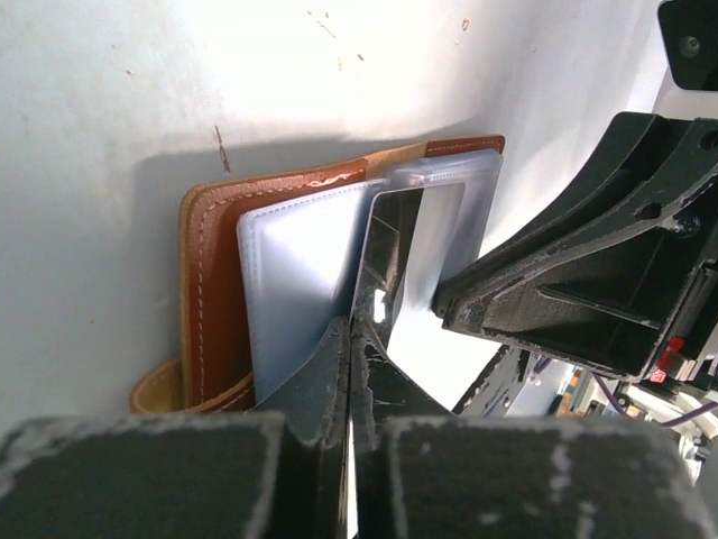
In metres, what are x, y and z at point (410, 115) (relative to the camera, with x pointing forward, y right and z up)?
(0.158, 0.017, 0.050)

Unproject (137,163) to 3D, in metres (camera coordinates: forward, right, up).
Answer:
(0.089, -0.041, 0.020)

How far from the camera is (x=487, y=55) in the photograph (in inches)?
7.33

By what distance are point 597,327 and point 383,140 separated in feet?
0.403

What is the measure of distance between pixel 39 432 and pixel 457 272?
184mm

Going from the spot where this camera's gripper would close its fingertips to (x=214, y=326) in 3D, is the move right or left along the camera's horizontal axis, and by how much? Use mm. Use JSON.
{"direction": "left", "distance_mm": 31}

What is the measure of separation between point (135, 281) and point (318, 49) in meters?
0.067

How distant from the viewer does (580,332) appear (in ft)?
0.656

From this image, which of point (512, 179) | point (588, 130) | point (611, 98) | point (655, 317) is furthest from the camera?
point (611, 98)

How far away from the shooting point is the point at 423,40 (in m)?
0.149

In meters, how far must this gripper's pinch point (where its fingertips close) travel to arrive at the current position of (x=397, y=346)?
0.050

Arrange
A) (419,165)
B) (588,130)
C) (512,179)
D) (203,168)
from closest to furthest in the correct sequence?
(203,168)
(419,165)
(512,179)
(588,130)

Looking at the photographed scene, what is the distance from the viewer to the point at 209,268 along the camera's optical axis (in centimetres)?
10.3

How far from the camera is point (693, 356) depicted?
191 millimetres

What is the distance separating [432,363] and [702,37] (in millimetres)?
188

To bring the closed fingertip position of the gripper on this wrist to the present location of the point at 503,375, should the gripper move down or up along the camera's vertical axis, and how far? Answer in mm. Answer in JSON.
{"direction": "down", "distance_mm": 76}

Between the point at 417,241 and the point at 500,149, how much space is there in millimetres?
80

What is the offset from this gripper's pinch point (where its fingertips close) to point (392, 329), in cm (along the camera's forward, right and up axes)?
(3.0, 1.4, -0.4)

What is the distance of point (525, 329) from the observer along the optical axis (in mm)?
192

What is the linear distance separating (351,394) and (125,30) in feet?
0.241

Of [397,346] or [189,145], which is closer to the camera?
[189,145]

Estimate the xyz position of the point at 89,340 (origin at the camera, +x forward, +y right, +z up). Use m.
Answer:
(0.094, -0.053, -0.014)

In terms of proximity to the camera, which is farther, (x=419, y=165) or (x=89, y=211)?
(x=419, y=165)

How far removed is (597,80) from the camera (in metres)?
0.335

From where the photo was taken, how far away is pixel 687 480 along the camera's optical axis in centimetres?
3.1

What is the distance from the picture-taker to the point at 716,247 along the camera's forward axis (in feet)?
0.597

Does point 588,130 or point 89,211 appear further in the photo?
point 588,130
